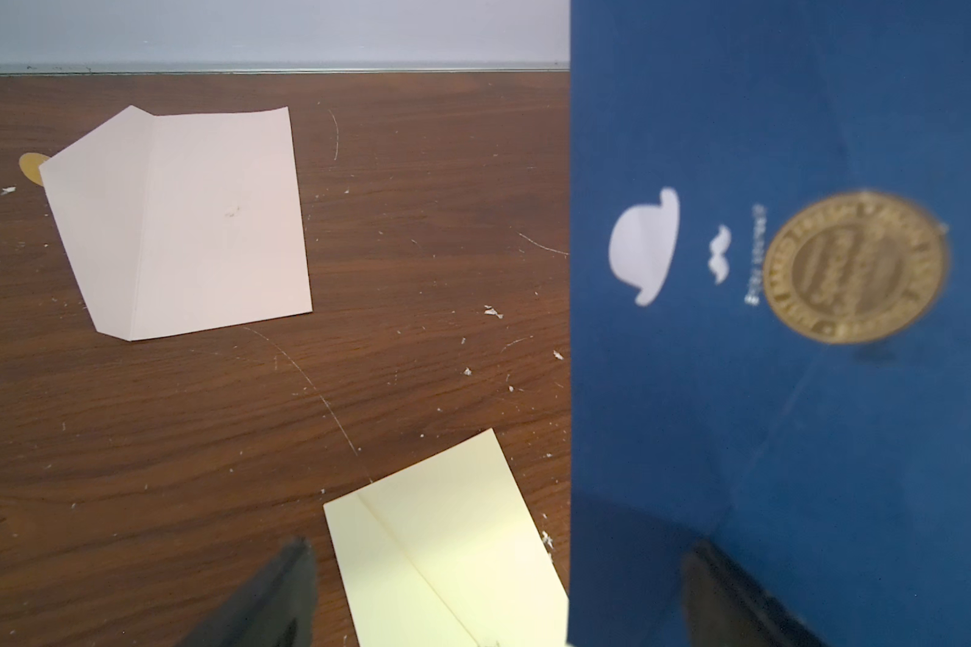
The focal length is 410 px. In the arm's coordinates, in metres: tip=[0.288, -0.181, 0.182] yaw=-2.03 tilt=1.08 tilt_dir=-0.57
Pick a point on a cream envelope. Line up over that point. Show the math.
Cream envelope: pixel (448, 576)
Going straight down, the gripper lands at: (439, 588)
Error right in the image ~ 0.004 m
Error up in the image ~ 0.005 m
Image right, in the arm's axes = (cos(yaw), sin(yaw)) = (cos(-2.03), sin(-2.03)) = (-0.443, -0.896)
Image up, in the arm's axes = (-sin(yaw), cos(yaw)) = (0.896, -0.443)
Move = error right * image right + error up * image up = 0.004 * (-0.443, -0.896) + 0.005 * (0.896, -0.443) = (0.003, -0.006) m
New position = tip + move = (0.288, -0.181) + (0.003, -0.006) = (0.291, -0.187) m
Length of the move = sqrt(0.003**2 + (-0.006)**2) = 0.007 m
Lined up to begin with (within 0.02 m)? 0.007 < 0.02, so yes
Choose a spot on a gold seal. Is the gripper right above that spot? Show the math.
Gold seal: pixel (855, 261)
Going straight down, the gripper lands at: (439, 588)
Error right in the image ~ 0.047 m
Error up in the image ~ 0.033 m
Image right, in the arm's axes = (cos(yaw), sin(yaw)) = (cos(-2.03), sin(-2.03)) = (-0.443, -0.896)
Image up, in the arm's axes = (-sin(yaw), cos(yaw)) = (0.896, -0.443)
Move = error right * image right + error up * image up = 0.047 * (-0.443, -0.896) + 0.033 * (0.896, -0.443) = (0.009, -0.057) m
New position = tip + move = (0.288, -0.181) + (0.009, -0.057) = (0.297, -0.238) m
Length of the move = sqrt(0.009**2 + (-0.057)**2) = 0.058 m
Lined up (within 0.02 m)? 0.058 >= 0.02, so no
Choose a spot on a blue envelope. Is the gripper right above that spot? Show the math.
Blue envelope: pixel (802, 61)
Going straight down, the gripper lands at: (439, 588)
Error right in the image ~ 0.032 m
Error up in the image ~ 0.055 m
Image right, in the arm's axes = (cos(yaw), sin(yaw)) = (cos(-2.03), sin(-2.03)) = (-0.443, -0.896)
Image up, in the arm's axes = (-sin(yaw), cos(yaw)) = (0.896, -0.443)
Move = error right * image right + error up * image up = 0.032 * (-0.443, -0.896) + 0.055 * (0.896, -0.443) = (0.035, -0.053) m
New position = tip + move = (0.288, -0.181) + (0.035, -0.053) = (0.323, -0.234) m
Length of the move = sqrt(0.035**2 + (-0.053)**2) = 0.064 m
Lined up (within 0.02 m)? 0.064 >= 0.02, so no
